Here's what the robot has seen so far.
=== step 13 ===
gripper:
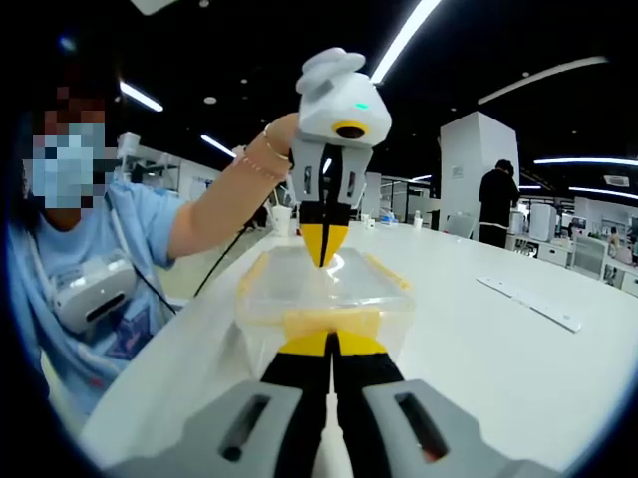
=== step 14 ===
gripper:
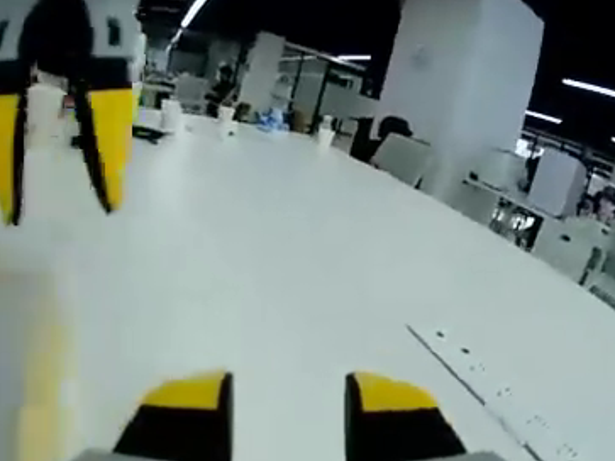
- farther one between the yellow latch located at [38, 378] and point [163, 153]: point [163, 153]
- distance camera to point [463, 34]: 247 centimeters
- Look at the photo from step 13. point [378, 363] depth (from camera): 8 centimeters
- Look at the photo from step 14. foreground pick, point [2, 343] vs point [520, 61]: point [2, 343]
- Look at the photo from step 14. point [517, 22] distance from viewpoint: 248 centimeters
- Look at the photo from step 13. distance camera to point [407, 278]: 42 centimeters
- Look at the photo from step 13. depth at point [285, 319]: 12 centimeters
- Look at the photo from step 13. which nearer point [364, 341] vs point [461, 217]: point [364, 341]
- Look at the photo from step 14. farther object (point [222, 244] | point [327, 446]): point [222, 244]
